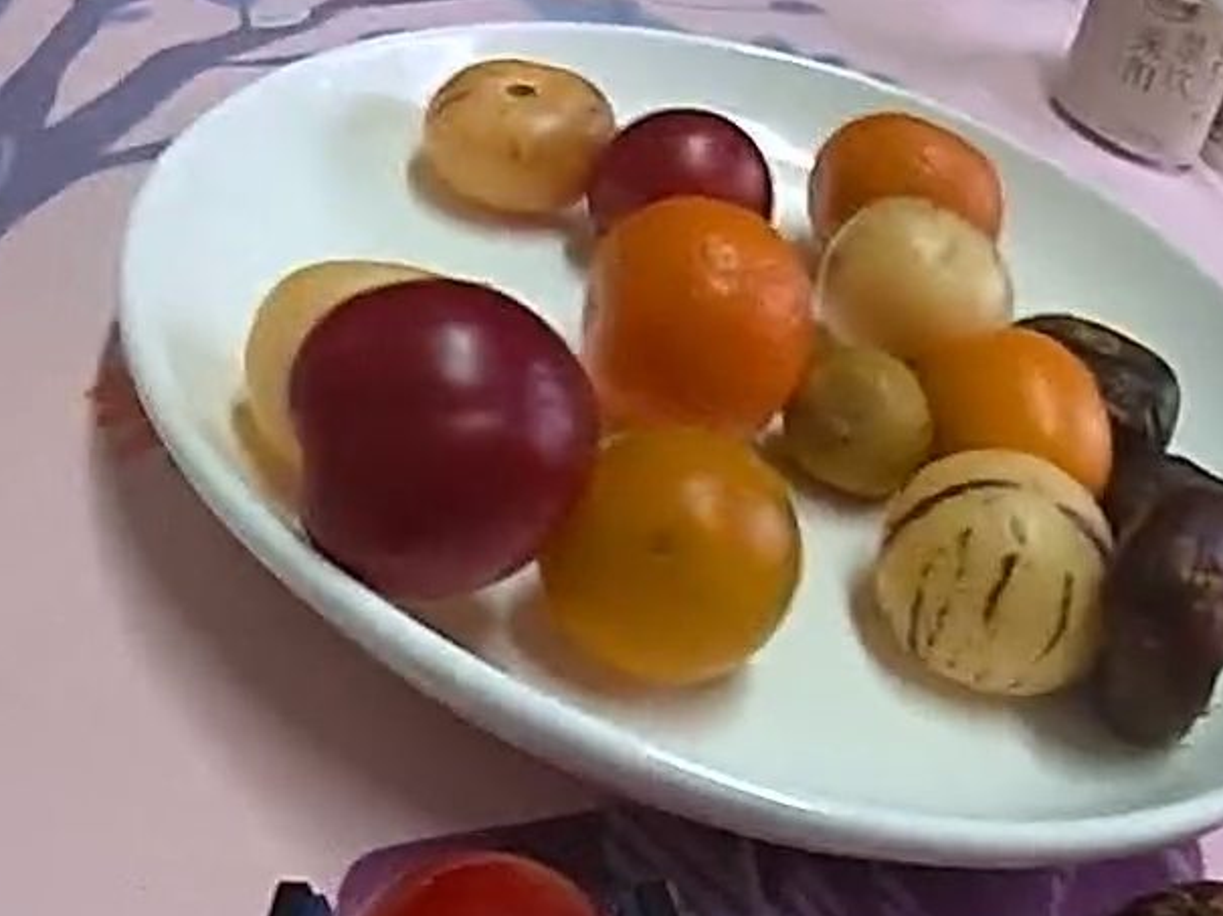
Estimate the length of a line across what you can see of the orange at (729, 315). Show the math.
True span ≈ 4.0 cm
Edges: (586, 304), (812, 322)
Apparent span = sqrt((812 - 586)^2 + (322 - 304)^2) = 227 px
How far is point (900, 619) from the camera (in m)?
0.19
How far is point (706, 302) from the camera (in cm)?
19.9
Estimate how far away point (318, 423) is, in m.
0.15
